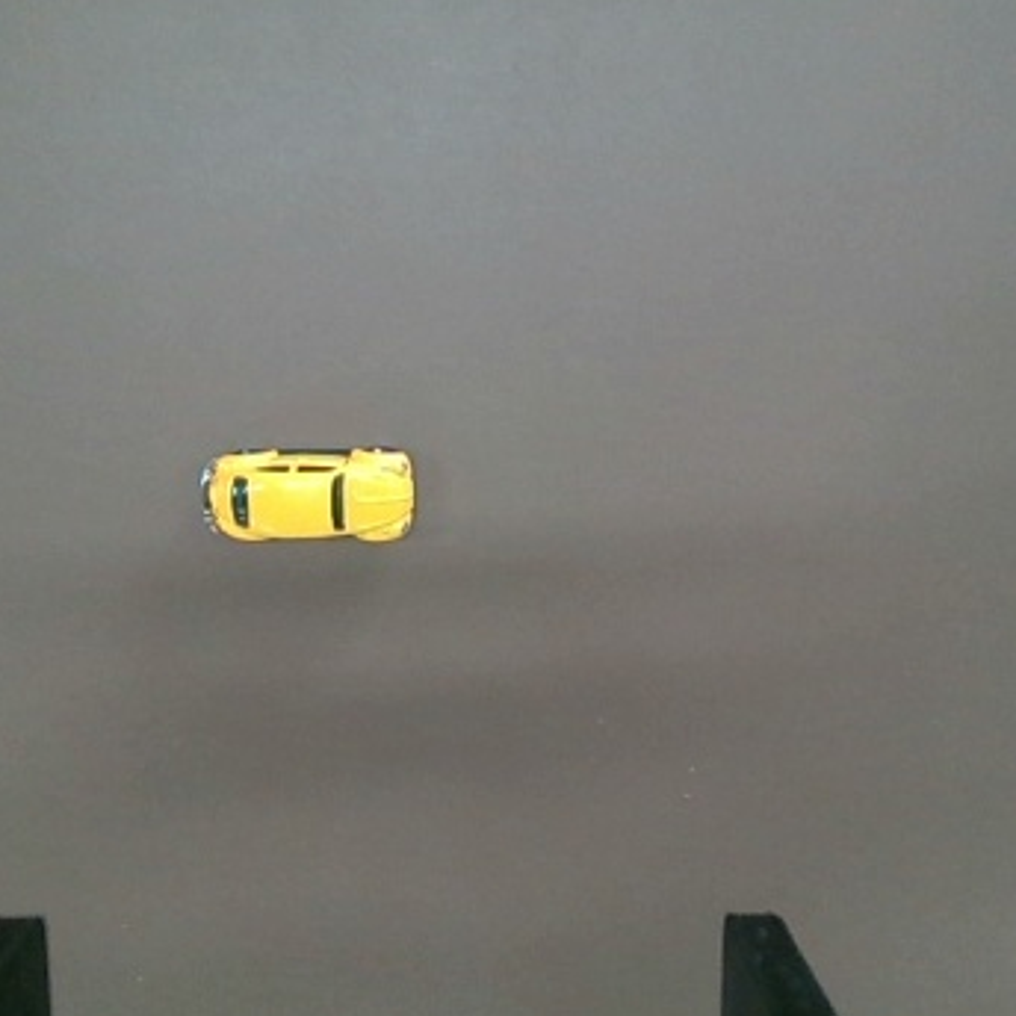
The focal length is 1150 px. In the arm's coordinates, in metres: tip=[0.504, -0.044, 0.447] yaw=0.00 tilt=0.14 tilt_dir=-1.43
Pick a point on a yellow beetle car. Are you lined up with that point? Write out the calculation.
Yellow beetle car: pixel (264, 494)
Going straight down, the gripper lands at: (424, 424)
Gap right in the picture ≈ -0.081 m
Gap up in the picture ≈ -0.028 m
Picture right, in the arm's axes = (cos(yaw), sin(yaw)) = (cos(0.00), sin(0.00)) = (1.000, 0.000)
Picture up, in the arm's axes = (-sin(yaw), cos(yaw)) = (0.000, 1.000)
Move = gap right * picture right + gap up * picture up = -0.081 * (1.000, 0.000) + (-0.028) * (0.000, 1.000) = (-0.081, -0.028) m
Goal = tip + move = (0.504, -0.044) + (-0.081, -0.028) = (0.423, -0.072) m
Length of the move = sqrt((-0.081)^2 + (-0.028)^2) = 0.086 m
Lined up (within 0.02 m)? 0.086 >= 0.02, so no
